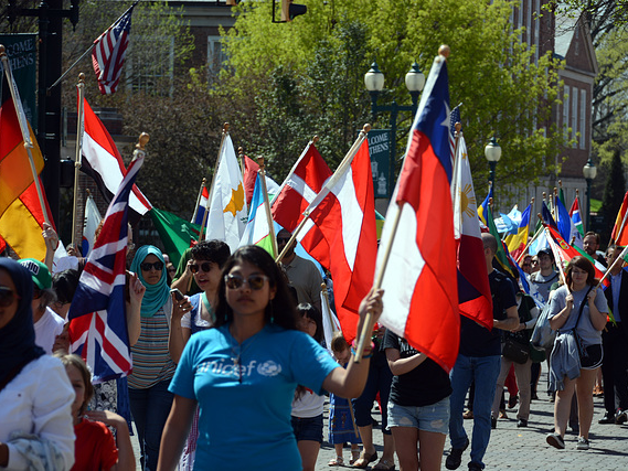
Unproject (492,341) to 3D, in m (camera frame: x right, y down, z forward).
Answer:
(1.49, 0.88, 9.02)

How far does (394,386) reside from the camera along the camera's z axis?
286 inches

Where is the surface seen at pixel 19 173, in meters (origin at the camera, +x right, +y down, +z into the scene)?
(-2.32, -0.49, 8.54)

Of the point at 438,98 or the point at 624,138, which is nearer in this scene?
the point at 438,98

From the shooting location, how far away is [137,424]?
284 inches

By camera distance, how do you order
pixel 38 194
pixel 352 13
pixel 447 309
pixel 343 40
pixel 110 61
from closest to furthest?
pixel 447 309
pixel 38 194
pixel 110 61
pixel 343 40
pixel 352 13

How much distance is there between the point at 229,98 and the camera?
33865mm

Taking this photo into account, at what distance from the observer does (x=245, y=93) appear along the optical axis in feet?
110

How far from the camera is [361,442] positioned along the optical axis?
9.66 meters

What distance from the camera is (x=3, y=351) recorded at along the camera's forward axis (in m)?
3.75

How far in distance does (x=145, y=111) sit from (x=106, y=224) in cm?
2807

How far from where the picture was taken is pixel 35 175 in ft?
26.5

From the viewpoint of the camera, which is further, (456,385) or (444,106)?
(456,385)

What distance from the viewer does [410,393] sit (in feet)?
23.5

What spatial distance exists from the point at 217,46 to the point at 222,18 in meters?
1.28

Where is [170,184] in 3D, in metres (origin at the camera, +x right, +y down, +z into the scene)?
(-4.35, -1.54, 32.88)

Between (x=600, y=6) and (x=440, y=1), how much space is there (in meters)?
22.4

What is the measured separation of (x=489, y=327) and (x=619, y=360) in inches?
202

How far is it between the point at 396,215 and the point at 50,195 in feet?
29.5

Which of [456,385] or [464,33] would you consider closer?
[456,385]

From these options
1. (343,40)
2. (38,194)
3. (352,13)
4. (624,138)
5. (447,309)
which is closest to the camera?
(447,309)

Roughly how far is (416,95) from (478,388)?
41.2 ft

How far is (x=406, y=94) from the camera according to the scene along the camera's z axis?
3551 cm
